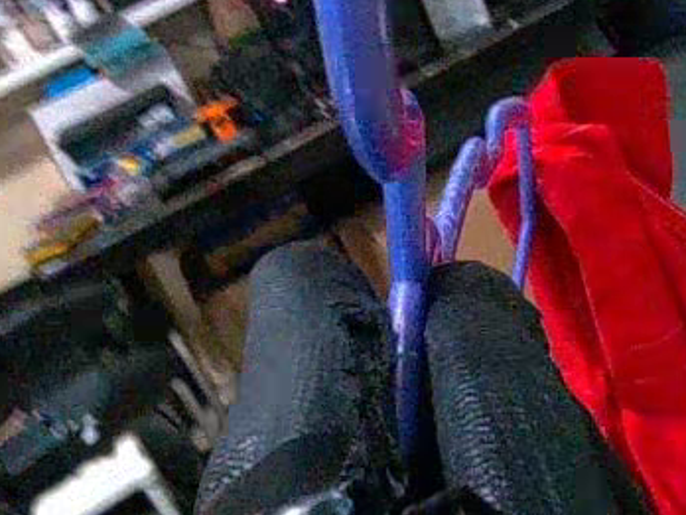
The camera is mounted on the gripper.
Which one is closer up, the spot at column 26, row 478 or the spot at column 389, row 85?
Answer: the spot at column 389, row 85
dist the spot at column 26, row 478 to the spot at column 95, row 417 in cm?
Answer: around 3.4cm
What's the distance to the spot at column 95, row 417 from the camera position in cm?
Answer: around 28.9cm
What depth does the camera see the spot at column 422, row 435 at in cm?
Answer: around 7.3cm
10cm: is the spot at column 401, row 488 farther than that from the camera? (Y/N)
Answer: N
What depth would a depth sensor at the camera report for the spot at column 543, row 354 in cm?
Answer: around 7.5cm
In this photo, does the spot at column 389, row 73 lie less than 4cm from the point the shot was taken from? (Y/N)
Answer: N
